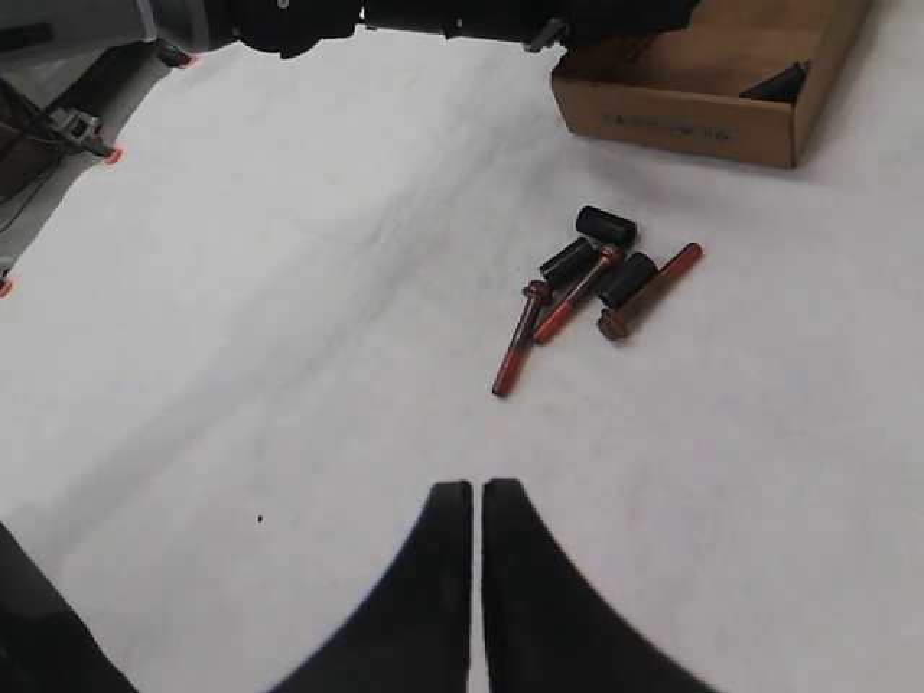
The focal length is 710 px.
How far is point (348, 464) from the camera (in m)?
0.433
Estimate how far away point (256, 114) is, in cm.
66.1
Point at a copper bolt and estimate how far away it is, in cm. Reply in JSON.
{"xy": [537, 295], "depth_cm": 43.0}
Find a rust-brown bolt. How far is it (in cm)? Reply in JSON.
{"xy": [614, 324], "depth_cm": 39.5}
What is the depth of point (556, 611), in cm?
7.8
